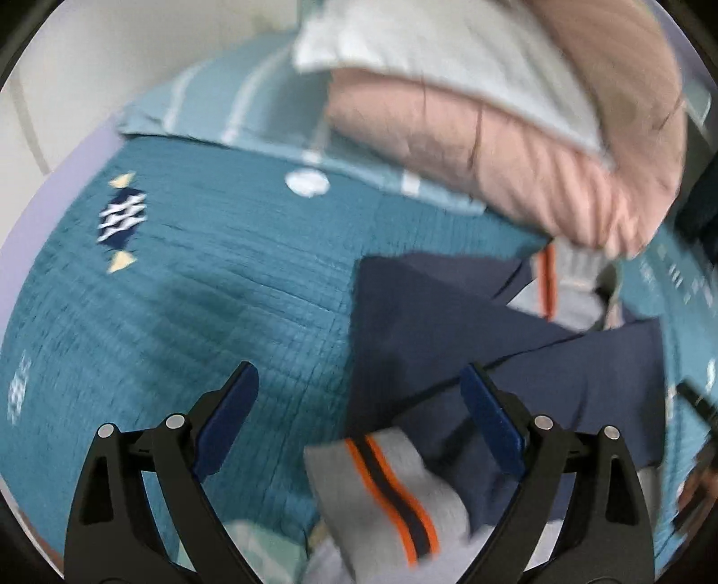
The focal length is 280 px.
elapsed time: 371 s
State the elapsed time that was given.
The elapsed time is 371 s.

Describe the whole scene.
A gripper with two black fingers and blue pads reaches over a bed with a teal quilted cover. A dark navy garment with grey, orange-striped parts lies on the bed. Pink, white and blue striped bedding or pillows are piled behind it.

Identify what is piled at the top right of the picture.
It is a pile of soft pink and white bedding or pillows.

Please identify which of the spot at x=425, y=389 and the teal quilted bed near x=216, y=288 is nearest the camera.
The spot at x=425, y=389.

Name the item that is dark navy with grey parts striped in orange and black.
A folded garment

